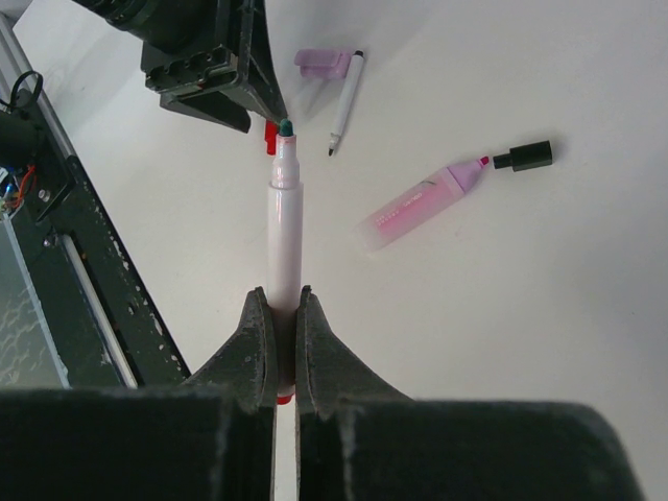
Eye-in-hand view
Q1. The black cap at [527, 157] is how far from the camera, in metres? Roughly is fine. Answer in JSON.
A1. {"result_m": 0.28}

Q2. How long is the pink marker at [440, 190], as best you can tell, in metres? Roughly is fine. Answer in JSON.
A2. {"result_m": 0.10}

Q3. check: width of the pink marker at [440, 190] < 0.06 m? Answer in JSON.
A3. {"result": true}

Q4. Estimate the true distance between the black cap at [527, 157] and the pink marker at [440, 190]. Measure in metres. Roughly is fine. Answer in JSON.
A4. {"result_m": 0.06}

